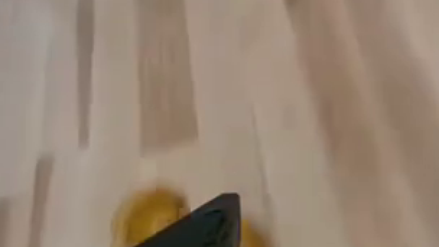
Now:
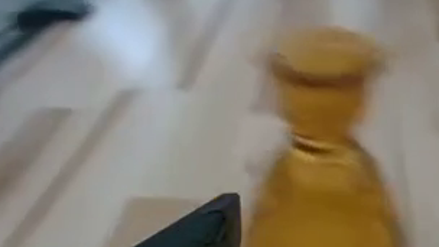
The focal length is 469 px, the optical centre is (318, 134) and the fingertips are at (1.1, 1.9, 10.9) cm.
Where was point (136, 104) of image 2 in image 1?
[54, 174]
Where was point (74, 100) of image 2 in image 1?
[6, 186]
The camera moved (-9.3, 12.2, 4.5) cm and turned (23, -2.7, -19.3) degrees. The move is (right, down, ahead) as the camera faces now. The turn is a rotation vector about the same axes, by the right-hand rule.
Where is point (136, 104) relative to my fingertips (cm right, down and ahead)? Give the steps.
In image 1: (54, 174)
Lens distortion: small
Without the rotation = (54, 174) rotated by (-23, 2.7, 19.3) degrees = (32, 277)
Shift in y = 277 - 104 = 173 px
Pixels from centre = 277 - 134 = 143 px
Depth = (focal length * move down - pixels from centre * move ahead) / shift = (469 * 12.2 - 143 * 4.5) / 173 = (5721.8 - 643.5) / 173 = 5078.3 / 173 = 29.4 cm
Right of the camera = (x - centre x) * depth / focal length = (136 - 318) * 29.4 / 469 = -11.4 cm
Down from the camera = (y - centre y) * depth / focal length = (104 - 134) * 29.4 / 469 = -1.9 cm
Offset = (right, down, depth) - fingertips = (-11.4, -1.9, 29.4) - (1.1, 1.9, 10.9) = (-12.5, -3.8, 18.5) cm
Between the fingers? no
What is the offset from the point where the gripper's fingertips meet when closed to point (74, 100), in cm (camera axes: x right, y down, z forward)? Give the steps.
In image 1: (6, 186)
Lens distortion: small
Without the rotation = (6, 186) rotated by (-23, 2.7, 19.3) degrees = (-20, 271)
Shift in y = 271 - 100 = 171 px
Pixels from centre = 271 - 134 = 137 px
Depth = (focal length * move down - pixels from centre * move ahead) / shift = (469 * 12.2 - 137 * 4.5) / 171 = (5721.8 - 616.5) / 171 = 5105.3 / 171 = 29.9 cm
Right of the camera = (x - centre x) * depth / focal length = (74 - 318) * 29.9 / 469 = -15.6 cm
Down from the camera = (y - centre y) * depth / focal length = (100 - 134) * 29.9 / 469 = -2.2 cm
Offset = (right, down, depth) - fingertips = (-15.6, -2.2, 29.9) - (1.1, 1.9, 10.9) = (-16.7, -4.1, 19.0) cm
Between the fingers? no
